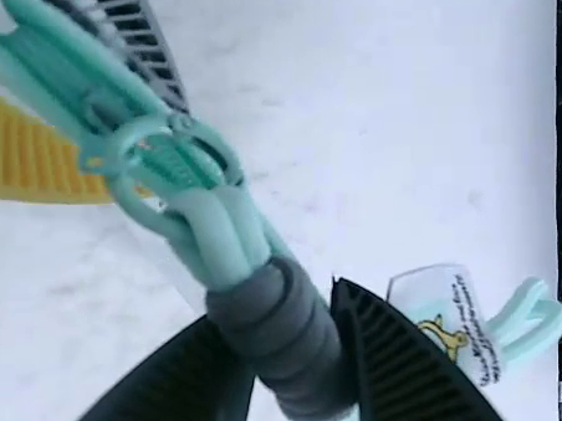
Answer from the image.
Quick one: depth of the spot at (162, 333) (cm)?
Along the camera's viewing axis, the spot at (162, 333) is 29.6 centimeters out.

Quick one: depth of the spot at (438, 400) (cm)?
Along the camera's viewing axis, the spot at (438, 400) is 9.6 centimeters out.

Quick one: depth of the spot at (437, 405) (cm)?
Along the camera's viewing axis, the spot at (437, 405) is 9.5 centimeters out.

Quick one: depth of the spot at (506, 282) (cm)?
Along the camera's viewing axis, the spot at (506, 282) is 41.5 centimeters out.

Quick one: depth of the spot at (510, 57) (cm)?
Along the camera's viewing axis, the spot at (510, 57) is 41.2 centimeters out.

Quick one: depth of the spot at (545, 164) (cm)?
Along the camera's viewing axis, the spot at (545, 164) is 43.5 centimeters out.

